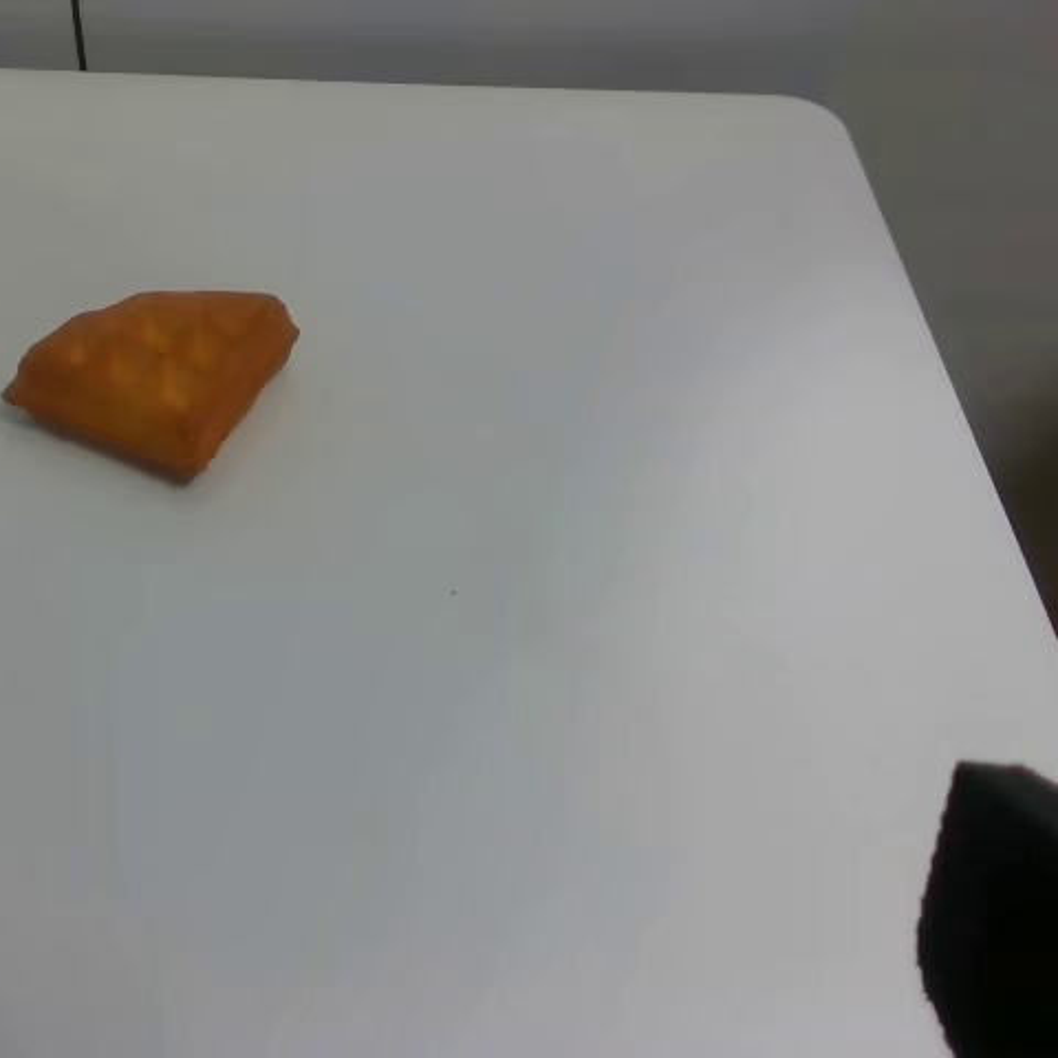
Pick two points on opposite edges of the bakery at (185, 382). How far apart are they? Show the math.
Actual size ≈ 7.2 cm
Edge pixels: (91, 311), (238, 423)
Size in pixels = √((238 - 91)² + (423 - 311)²) = 185 px
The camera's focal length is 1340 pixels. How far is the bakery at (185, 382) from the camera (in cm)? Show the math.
Depth = focal length × actual size / size in pixels = 1340 × 7.2 / 185 = 52.2 cm
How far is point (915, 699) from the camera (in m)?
0.458
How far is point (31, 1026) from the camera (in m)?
0.369
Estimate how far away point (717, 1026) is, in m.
0.381
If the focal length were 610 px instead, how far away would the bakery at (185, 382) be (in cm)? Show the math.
Depth = focal length × actual size / size in pixels = 610 × 7.2 / 185 = 23.7 cm
